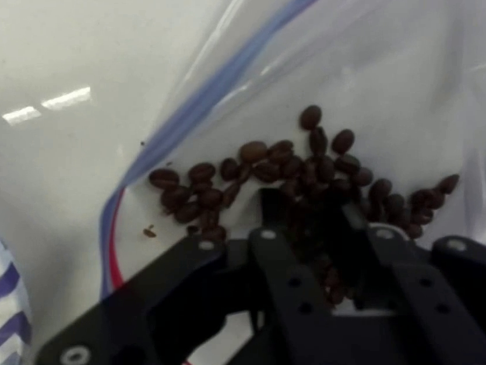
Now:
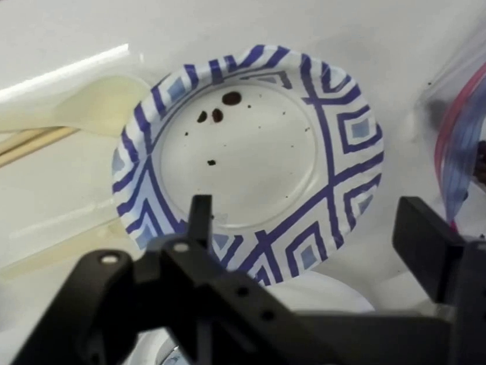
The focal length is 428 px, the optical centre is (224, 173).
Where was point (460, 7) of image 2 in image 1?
[165, 13]
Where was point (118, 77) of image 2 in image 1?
out of view
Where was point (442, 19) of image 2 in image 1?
[137, 32]
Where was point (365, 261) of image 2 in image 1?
out of view
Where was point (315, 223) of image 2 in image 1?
out of view
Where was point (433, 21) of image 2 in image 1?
[123, 36]
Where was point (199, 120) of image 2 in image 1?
out of view
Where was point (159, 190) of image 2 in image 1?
out of view
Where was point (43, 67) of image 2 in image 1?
out of view
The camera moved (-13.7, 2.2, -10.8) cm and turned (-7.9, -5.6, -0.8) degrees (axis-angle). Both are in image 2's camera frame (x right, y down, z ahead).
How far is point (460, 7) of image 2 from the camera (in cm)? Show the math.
Match in image 1: (165, 13)
Lens distortion: small
Without the rotation = (165, 13) rotated by (7.9, 5.6, 0.8) degrees = (208, -57)
Parallax in x = 208 − 460 = -252 px
Pixels from centre = 208 − 224 = -16 px
Depth = (focal length × move right − pixels from centre × move ahead) ÷ parallax = (428 × (-13.7) − (-16) × (-10.8)) ÷ (-252) = (-5863.6 − 172.8) ÷ (-252) = -6036.4 ÷ (-252) = 24.0 cm
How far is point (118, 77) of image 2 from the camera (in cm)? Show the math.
Match in image 1: out of view, so can't triangulate
Estimated depth ≈ 22.9 cm
